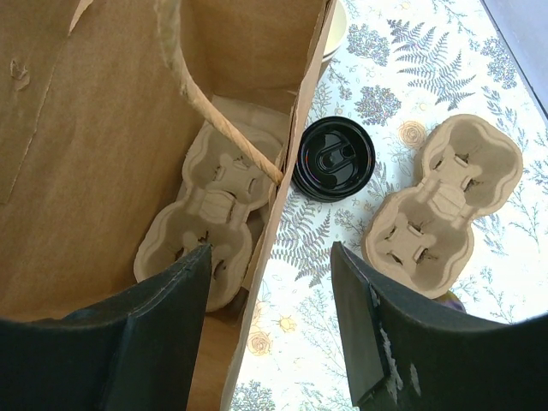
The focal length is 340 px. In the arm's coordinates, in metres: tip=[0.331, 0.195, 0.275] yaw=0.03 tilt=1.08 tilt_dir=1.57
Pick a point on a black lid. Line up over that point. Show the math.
Black lid: pixel (336, 157)
Going straight down, the gripper lands at: (261, 269)
Gap right in the image ≈ 0.084 m
Gap up in the image ≈ 0.126 m
Image right, in the arm's axes = (cos(yaw), sin(yaw)) = (cos(0.03), sin(0.03)) = (1.000, 0.030)
Image up, in the arm's axes = (-sin(yaw), cos(yaw)) = (-0.030, 1.000)
Move = gap right · image right + gap up · image up = 0.084 · (1.000, 0.030) + 0.126 · (-0.030, 1.000) = (0.080, 0.129) m
Goal = tip + move = (0.331, 0.195) + (0.080, 0.129) = (0.411, 0.324) m
Distance to move = √(0.080² + 0.129²) = 0.152 m
Lined up to begin with (within 0.02 m)? 0.152 ≥ 0.02, so no
